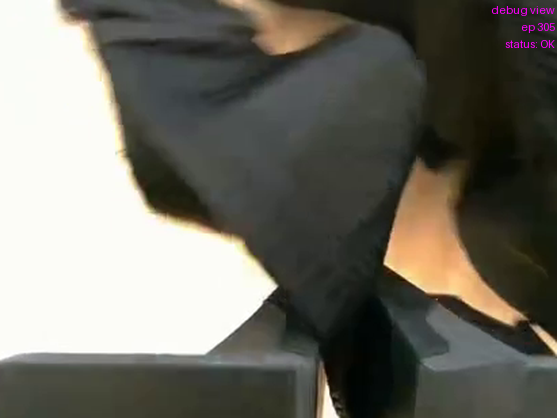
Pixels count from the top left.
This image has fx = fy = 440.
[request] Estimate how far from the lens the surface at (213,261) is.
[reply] approximately 20.0 cm
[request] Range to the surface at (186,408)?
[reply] approximately 3.6 cm
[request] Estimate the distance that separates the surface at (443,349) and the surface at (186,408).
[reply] approximately 3.9 cm
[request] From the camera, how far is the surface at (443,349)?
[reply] approximately 6.0 cm
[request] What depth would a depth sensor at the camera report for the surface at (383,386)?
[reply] approximately 6.7 cm
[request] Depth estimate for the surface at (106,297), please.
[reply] approximately 19.2 cm
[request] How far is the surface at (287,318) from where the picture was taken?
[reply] approximately 7.1 cm
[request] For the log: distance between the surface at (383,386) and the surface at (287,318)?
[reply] approximately 1.8 cm
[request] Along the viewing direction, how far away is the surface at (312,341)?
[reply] approximately 6.4 cm
